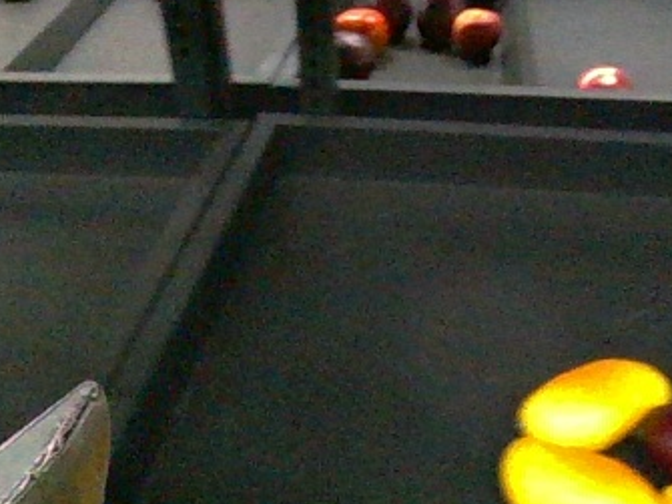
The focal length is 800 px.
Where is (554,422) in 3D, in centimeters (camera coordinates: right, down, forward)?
(16.1, 12.6, 58.3)

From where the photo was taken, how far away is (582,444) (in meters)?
0.58

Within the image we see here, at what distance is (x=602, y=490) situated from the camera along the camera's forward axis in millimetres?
529

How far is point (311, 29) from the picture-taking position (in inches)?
35.65

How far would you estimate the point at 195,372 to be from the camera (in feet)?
2.37

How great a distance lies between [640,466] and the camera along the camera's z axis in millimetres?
585

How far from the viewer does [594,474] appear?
1.773 feet

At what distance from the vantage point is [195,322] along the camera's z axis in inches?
28.27

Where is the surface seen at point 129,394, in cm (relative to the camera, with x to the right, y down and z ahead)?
(-15.6, 10.8, 61.2)

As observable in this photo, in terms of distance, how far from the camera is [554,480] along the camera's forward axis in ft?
1.79

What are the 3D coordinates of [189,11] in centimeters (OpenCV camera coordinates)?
(-15.6, -25.7, 85.5)

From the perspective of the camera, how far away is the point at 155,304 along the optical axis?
695 millimetres
